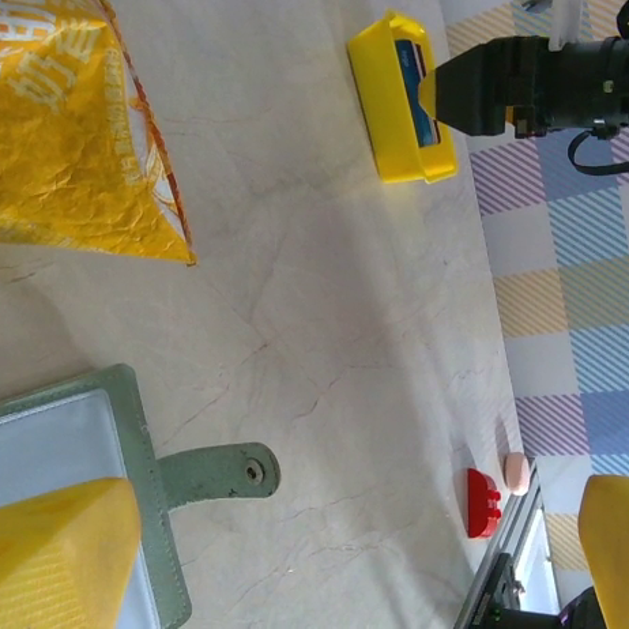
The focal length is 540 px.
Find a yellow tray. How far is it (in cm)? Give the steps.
Pixel: (405, 159)
Opposite edges: (382, 19), (421, 177)
Apparent size = √((421 - 382)² + (177 - 19)²) = 163 px
Physical size ≈ 12.0 cm
Depth = focal length · physical size / apparent size = 540 · 12.0 / 163 = 39.8 cm
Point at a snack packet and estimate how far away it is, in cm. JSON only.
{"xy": [63, 162], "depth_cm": 14.2}
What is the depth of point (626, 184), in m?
0.662
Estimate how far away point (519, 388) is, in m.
0.762
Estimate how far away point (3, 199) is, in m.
0.140
